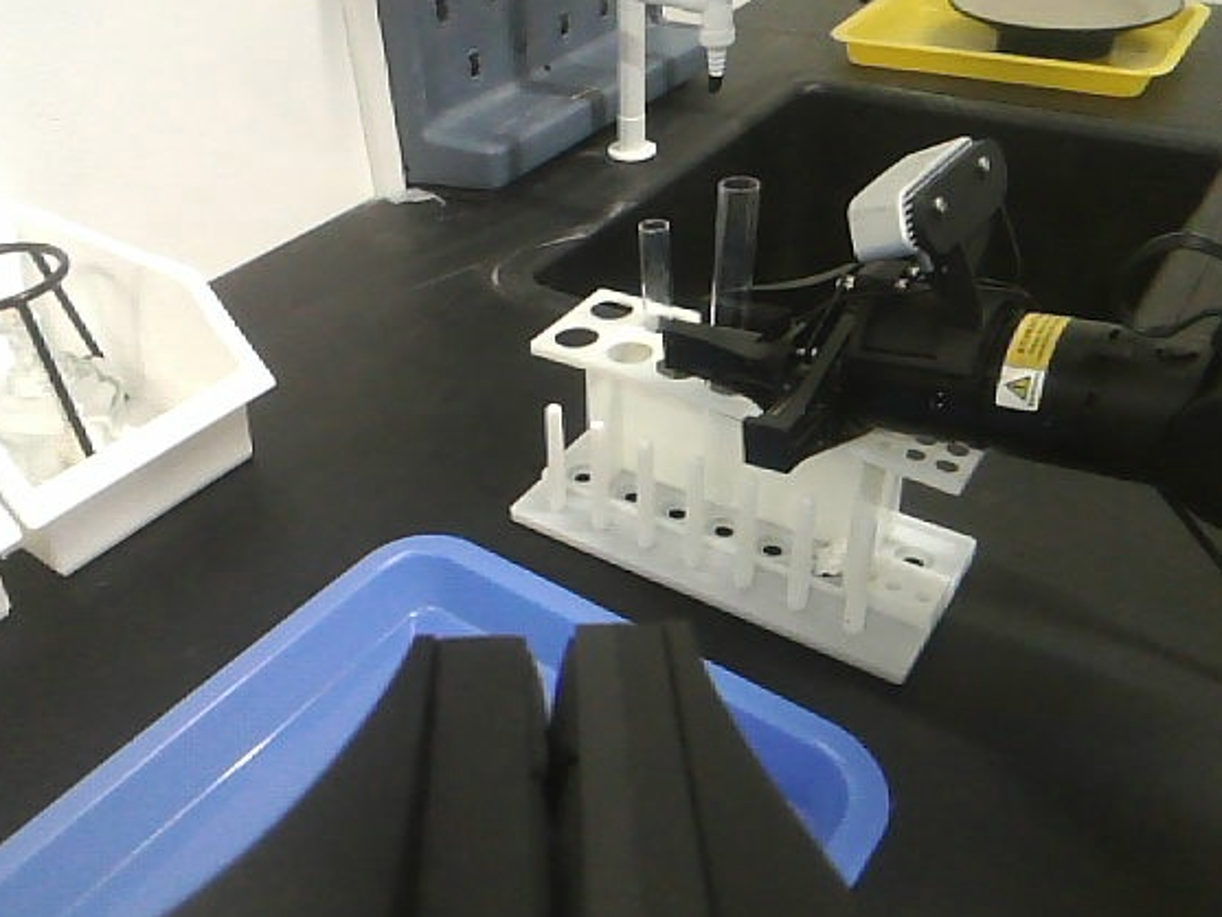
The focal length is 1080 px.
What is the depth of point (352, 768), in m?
0.092
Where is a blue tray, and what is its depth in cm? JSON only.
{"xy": [185, 797], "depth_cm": 44.4}
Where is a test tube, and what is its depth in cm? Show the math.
Location: (652, 231)
Edges: (654, 218), (657, 327)
Span in the image = √((657 - 654)² + (327 - 218)²) = 109 px
Actual span ≈ 5.7 cm
Depth = focal length × actual span / span in the image = 1080 × 5.7 / 109 = 56.5 cm
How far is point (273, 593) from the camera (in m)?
0.555
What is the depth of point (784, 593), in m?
0.520
